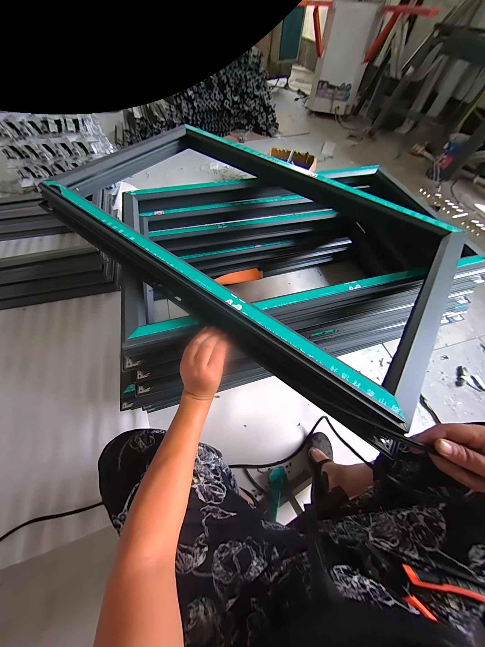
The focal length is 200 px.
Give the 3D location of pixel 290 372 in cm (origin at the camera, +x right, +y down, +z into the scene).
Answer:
(8.0, 8.1, 34.2)

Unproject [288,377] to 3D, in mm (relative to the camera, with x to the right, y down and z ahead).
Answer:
(76, 90, 343)

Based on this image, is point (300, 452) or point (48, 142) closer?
point (300, 452)

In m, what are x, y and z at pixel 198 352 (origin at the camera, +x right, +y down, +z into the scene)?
(-0.074, 0.049, 0.340)

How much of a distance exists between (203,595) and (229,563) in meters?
0.050

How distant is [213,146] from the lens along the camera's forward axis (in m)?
0.709

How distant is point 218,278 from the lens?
100.7 centimetres

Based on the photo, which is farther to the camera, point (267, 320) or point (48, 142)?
point (48, 142)

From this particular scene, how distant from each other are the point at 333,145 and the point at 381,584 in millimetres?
2923

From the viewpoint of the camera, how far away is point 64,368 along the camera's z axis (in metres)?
0.881

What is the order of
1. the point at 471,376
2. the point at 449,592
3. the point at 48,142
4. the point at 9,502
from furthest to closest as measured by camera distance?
1. the point at 48,142
2. the point at 471,376
3. the point at 9,502
4. the point at 449,592

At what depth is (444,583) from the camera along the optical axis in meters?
0.304

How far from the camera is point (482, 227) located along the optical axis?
1.533m

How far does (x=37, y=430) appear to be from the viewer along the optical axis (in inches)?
30.61

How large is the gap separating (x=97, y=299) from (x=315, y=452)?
1.209 meters

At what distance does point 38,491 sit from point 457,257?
4.497ft

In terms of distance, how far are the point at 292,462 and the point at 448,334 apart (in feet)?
3.297

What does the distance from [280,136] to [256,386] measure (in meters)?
2.608

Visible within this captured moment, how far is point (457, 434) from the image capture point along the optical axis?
248mm

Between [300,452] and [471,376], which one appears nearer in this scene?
[300,452]

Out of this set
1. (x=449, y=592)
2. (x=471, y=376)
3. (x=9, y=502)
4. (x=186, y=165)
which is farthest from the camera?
(x=186, y=165)

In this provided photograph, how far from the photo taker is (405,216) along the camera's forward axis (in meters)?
0.525

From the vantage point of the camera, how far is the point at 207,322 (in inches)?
15.73
